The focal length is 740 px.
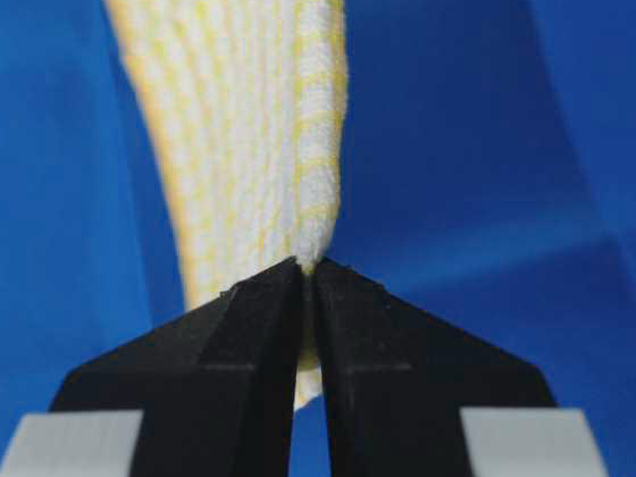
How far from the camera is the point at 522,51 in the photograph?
1.028 ft

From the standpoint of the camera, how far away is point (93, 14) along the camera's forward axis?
13.18 inches

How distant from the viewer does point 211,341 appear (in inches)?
3.88

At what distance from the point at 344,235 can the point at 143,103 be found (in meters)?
0.11

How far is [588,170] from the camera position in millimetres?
300

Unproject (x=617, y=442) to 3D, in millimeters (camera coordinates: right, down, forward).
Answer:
(112, 76, 276)

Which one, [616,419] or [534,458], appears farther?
[616,419]

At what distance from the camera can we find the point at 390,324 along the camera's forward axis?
105 millimetres

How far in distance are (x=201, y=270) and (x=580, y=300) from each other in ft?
0.49

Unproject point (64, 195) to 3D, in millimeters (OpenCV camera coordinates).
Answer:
(-110, -18, 319)

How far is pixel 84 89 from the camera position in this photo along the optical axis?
32.8cm

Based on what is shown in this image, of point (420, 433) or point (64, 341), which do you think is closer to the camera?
point (420, 433)

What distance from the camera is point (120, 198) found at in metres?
0.32

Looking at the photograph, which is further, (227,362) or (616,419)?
(616,419)

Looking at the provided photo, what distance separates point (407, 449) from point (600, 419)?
9.01 inches

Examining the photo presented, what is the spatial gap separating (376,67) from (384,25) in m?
0.02

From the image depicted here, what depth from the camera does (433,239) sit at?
29.9 centimetres

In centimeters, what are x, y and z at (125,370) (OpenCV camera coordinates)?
(-2.3, 1.6, 8.7)

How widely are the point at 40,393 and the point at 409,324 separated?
240 millimetres

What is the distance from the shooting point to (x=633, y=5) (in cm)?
31.2
